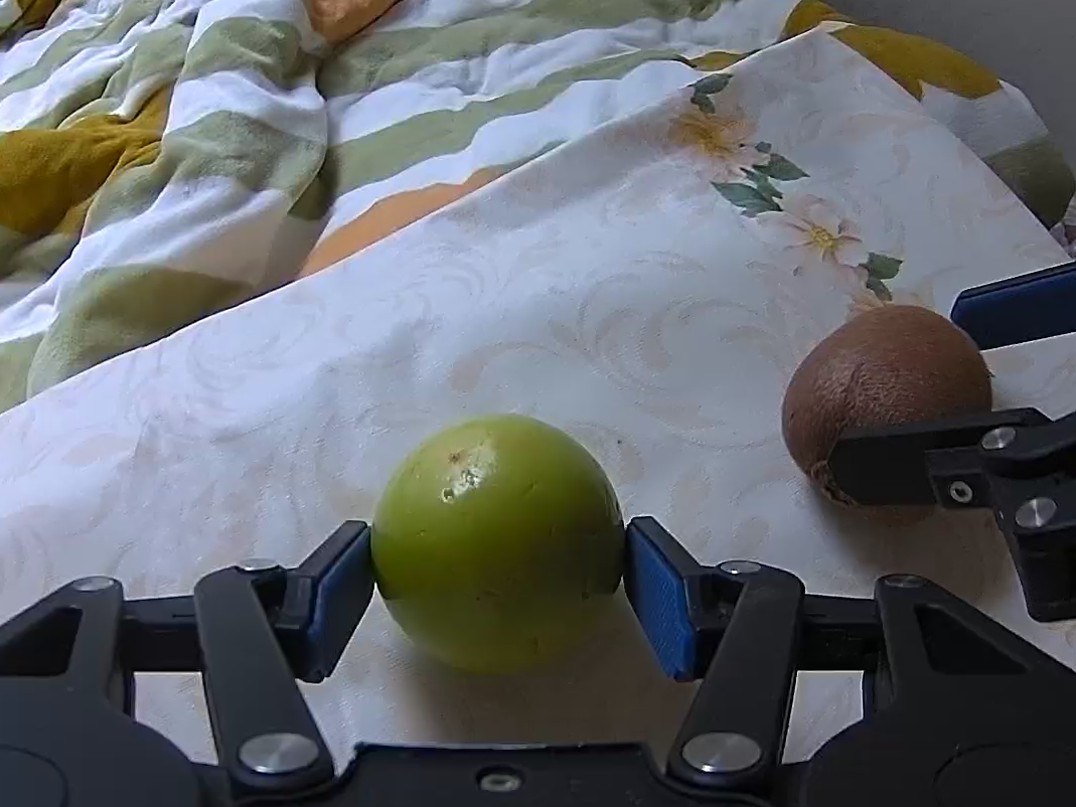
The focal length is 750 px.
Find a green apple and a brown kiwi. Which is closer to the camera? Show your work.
Green apple: at (497, 532), depth ≈ 12.2 cm
Brown kiwi: at (900, 364), depth ≈ 15.8 cm
Comparison: 12.2 < 15.8
Answer: green apple
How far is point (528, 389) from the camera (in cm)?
19.7
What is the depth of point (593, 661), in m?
0.158
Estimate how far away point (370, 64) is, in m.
0.590
